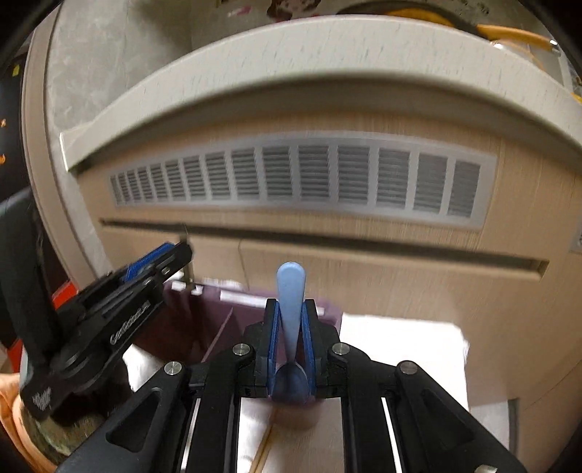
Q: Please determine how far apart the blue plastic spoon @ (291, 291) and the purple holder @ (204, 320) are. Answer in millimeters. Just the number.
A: 145
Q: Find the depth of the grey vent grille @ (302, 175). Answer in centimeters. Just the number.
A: 21.3
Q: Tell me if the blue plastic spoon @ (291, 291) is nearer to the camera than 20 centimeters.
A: Yes.
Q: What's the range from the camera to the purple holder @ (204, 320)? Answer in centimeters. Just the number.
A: 21.4
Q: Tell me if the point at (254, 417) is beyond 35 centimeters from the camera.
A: No.
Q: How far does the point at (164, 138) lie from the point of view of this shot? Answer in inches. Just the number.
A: 9.3
